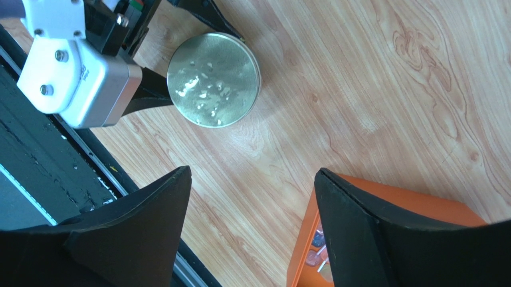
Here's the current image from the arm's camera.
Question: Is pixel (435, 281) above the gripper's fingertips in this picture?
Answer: No.

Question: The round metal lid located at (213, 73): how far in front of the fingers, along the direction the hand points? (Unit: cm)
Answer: The approach-axis offset between the TCP and the round metal lid located at (213, 73) is 10.5 cm.

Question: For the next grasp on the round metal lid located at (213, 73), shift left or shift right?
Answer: Aligning the TCP with the round metal lid located at (213, 73) requires a shift to the left.

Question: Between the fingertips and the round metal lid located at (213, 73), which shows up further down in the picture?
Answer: In the picture, the fingertips appear further down.

